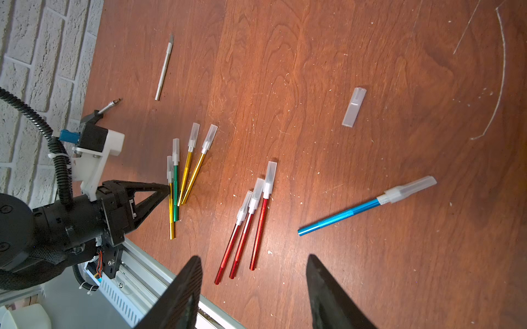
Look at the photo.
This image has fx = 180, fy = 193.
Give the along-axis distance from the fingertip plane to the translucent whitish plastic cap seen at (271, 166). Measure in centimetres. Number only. 16.1
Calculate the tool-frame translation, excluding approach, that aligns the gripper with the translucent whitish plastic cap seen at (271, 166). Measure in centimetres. 2.2 to the right and 3.0 down
